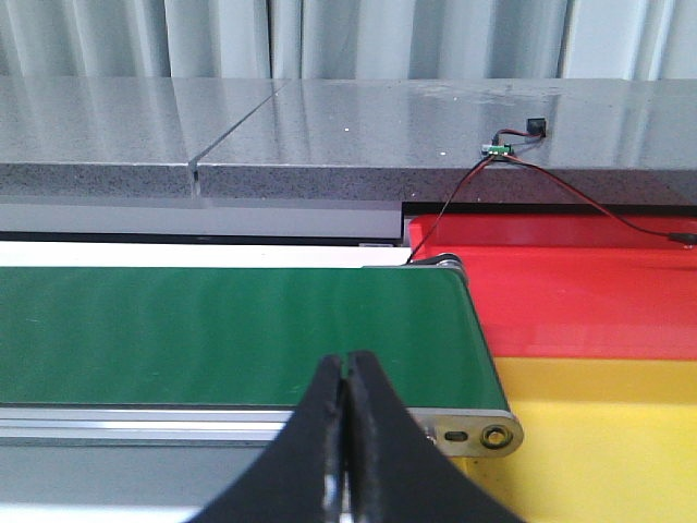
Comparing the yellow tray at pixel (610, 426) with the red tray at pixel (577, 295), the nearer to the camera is the yellow tray.
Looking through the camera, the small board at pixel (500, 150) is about 0.559 m away.
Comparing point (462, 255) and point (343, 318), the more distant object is point (462, 255).
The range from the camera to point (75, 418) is 0.277 m.
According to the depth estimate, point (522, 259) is 0.560 m from the camera.
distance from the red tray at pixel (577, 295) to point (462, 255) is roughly 0.122 m
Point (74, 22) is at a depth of 1.119 m.
